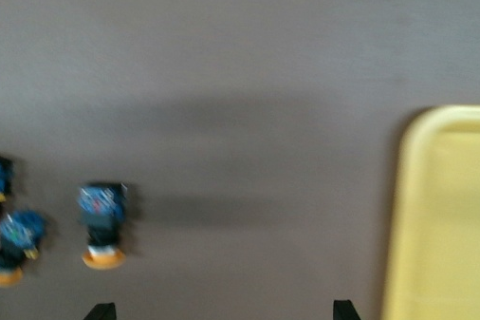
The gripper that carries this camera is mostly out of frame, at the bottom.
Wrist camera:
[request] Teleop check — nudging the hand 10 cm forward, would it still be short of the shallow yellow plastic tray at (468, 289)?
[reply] Yes.
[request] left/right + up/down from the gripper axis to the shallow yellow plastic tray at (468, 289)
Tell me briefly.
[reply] It's 21.4 cm right and 6.6 cm down.
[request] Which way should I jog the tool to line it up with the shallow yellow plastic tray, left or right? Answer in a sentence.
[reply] To grasp the shallow yellow plastic tray, the jaws have to slide right.
